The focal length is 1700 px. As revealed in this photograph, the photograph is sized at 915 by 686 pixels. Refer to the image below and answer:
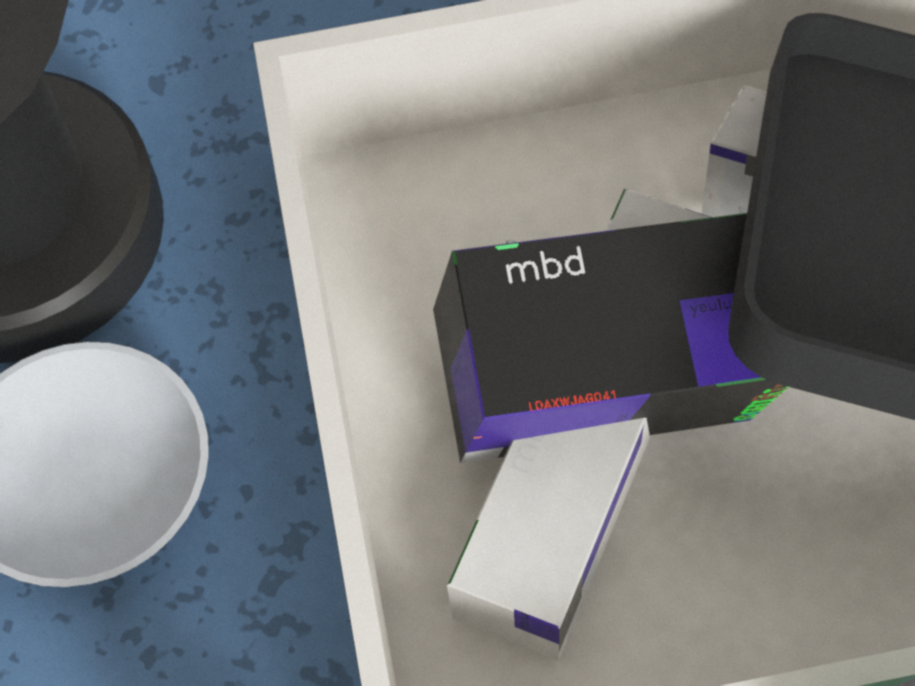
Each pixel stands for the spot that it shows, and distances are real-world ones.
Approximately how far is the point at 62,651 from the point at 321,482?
11.8cm

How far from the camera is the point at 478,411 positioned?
1.955ft

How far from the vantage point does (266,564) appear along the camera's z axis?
0.66 metres

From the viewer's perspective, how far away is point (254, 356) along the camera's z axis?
0.70 meters

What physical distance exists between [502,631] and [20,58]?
0.27 m

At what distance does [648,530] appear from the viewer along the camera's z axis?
2.151 feet

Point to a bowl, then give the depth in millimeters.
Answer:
[94,462], 679 millimeters

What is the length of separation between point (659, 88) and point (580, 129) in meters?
0.04

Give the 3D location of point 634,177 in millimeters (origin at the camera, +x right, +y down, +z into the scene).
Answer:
(76, -71, 729)

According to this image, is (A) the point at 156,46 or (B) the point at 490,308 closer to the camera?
(B) the point at 490,308

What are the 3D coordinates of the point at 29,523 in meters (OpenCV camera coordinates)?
(-0.168, 0.071, 0.667)

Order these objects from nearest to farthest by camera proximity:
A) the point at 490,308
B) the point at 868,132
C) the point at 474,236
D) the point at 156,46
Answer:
the point at 490,308 < the point at 868,132 < the point at 474,236 < the point at 156,46

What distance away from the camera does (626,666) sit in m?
0.63

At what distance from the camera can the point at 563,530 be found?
0.61 meters

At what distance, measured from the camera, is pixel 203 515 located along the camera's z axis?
2.199 ft

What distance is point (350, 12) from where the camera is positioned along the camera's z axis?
78.0 cm

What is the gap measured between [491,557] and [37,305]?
0.21m

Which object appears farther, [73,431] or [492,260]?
[73,431]
